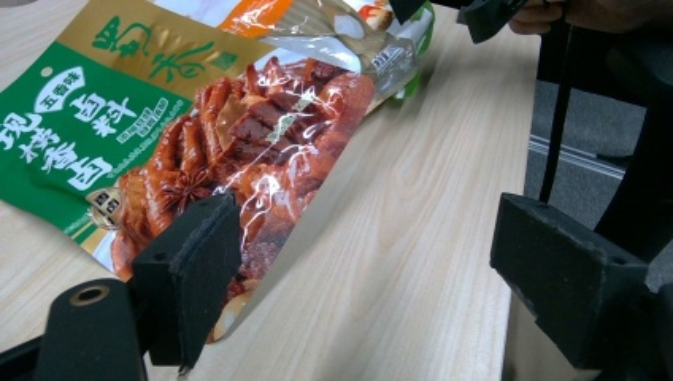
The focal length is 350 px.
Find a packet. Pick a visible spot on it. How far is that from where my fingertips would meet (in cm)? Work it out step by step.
Where the fingertips would meet: pixel (366, 213), depth ≈ 11.4 cm
Packet: pixel (164, 113), depth ≈ 20.9 cm
Ahead = object depth - fingertip depth = 20.9 - 11.4 = 9.5 cm
Right of the fingertips ≈ -11.5 cm
Down from the fingertips ≈ -5.5 cm
Total distance = √(ahead² + right² + down²) = √(9.5² + (-11.5)² + (-5.5)²) = 15.9 cm
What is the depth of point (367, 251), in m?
0.189
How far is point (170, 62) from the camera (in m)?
0.226
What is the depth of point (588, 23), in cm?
25.9
